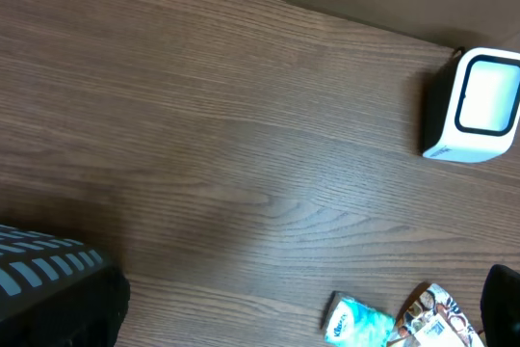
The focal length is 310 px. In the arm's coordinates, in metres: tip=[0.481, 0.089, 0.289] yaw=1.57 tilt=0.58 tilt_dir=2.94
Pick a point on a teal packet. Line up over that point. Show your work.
Teal packet: pixel (357, 326)
Going straight down, the gripper lands at: (255, 227)
Error right in the image ≈ 0.119 m
Error up in the image ≈ -0.110 m
Image right, in the arm's axes = (cos(yaw), sin(yaw)) = (cos(1.57), sin(1.57)) = (0.001, 1.000)
Image up, in the arm's axes = (-sin(yaw), cos(yaw)) = (-1.000, 0.001)
Move = error right * image right + error up * image up = 0.119 * (0.001, 1.000) + (-0.110) * (-1.000, 0.001) = (0.110, 0.119) m
Target = tip + move = (0.481, 0.089) + (0.110, 0.119) = (0.591, 0.208) m
Length of the move = sqrt(0.110^2 + 0.119^2) = 0.162 m
Lined up to begin with (within 0.02 m)? 0.162 >= 0.02, so no
